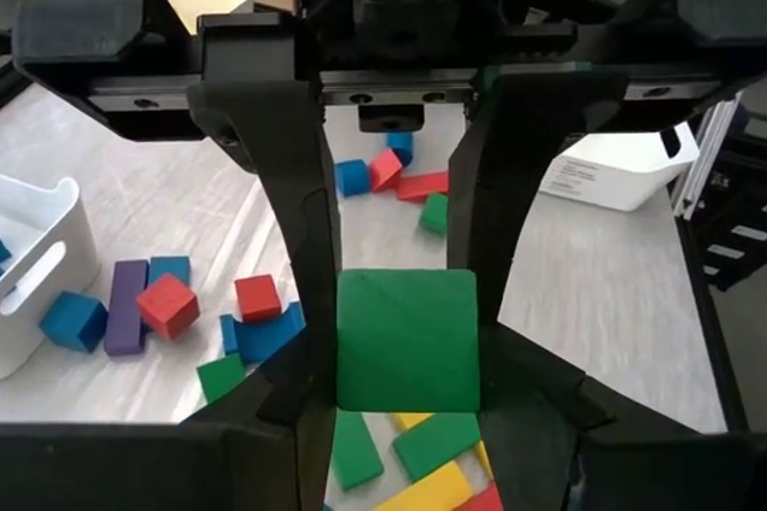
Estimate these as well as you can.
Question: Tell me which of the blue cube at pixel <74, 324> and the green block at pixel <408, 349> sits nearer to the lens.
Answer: the green block

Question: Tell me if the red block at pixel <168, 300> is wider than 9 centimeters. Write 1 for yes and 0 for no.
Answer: 0

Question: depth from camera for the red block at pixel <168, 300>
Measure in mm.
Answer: 322 millimeters

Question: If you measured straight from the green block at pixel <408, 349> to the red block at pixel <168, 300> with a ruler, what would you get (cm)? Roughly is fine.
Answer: 27 centimeters

